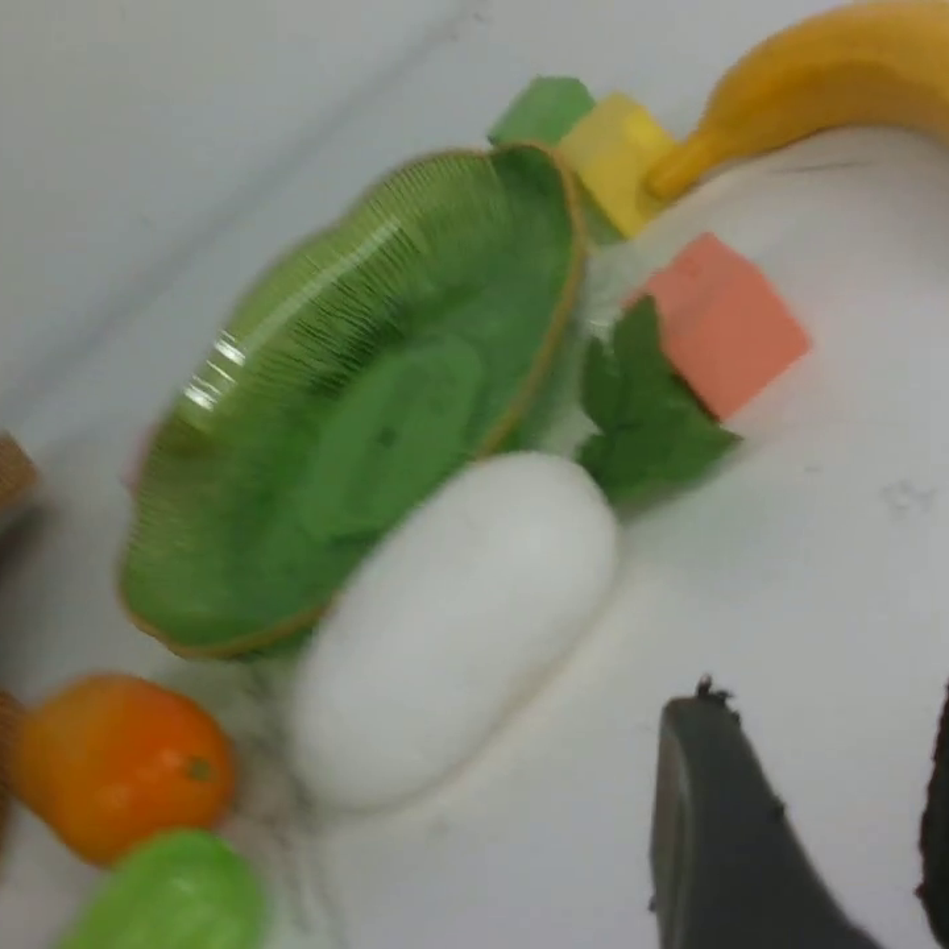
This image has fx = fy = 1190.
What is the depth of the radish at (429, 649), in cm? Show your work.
True size ≈ 13.2 cm
Endpoints: (302, 790), (588, 476)
Size in pixels = sqrt((588 - 302)^2 + (790 - 476)^2) = 425 px
Distance from the camera = focal length * true size / size in pixels = 1190 * 13.2 / 425 = 37.0 cm
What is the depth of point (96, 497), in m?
0.699
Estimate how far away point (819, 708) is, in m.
0.290
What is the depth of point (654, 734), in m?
0.320
